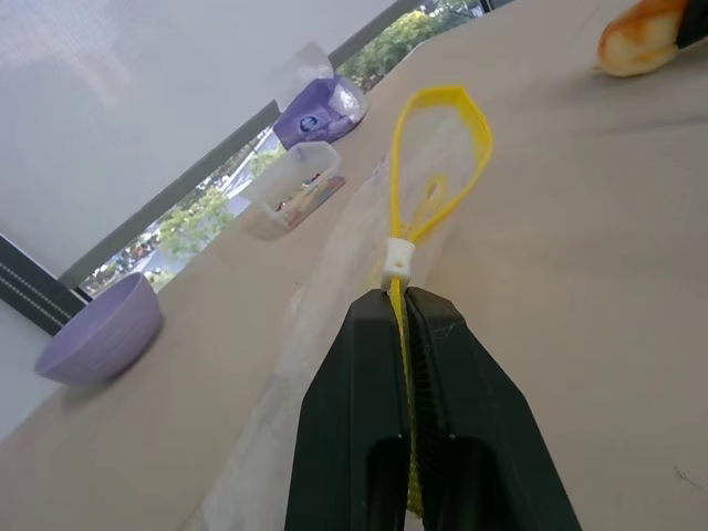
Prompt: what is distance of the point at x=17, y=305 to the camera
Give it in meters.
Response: 0.661 m

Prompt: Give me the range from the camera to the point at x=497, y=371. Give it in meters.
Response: 0.069 m

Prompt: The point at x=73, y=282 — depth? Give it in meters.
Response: 0.726 m

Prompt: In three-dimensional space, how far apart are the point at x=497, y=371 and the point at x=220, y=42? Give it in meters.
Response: 0.833 m

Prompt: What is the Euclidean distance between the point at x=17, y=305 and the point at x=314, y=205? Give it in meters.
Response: 0.519 m

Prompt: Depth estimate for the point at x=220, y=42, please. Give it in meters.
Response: 0.751 m

